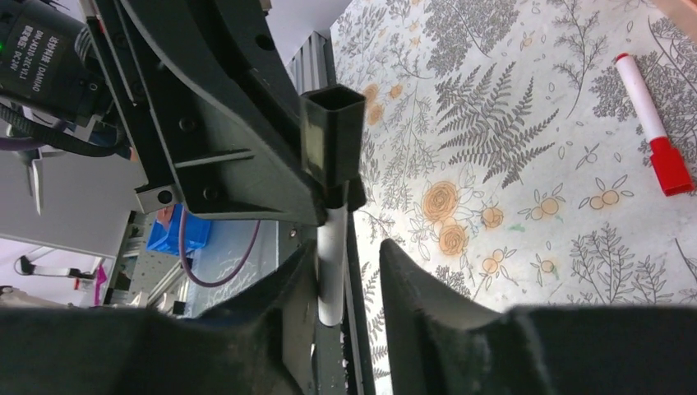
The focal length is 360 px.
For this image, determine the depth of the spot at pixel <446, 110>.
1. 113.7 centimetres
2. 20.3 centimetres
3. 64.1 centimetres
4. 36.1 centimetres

4.

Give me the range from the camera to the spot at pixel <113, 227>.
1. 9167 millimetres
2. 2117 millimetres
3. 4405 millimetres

2.

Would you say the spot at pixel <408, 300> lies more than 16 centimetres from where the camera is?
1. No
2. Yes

1.

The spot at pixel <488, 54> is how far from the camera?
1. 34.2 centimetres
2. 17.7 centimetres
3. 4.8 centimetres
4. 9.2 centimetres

1.

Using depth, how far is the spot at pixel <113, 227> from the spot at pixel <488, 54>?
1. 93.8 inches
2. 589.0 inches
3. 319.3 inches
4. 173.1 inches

1.

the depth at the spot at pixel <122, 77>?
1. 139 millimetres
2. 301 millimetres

1.

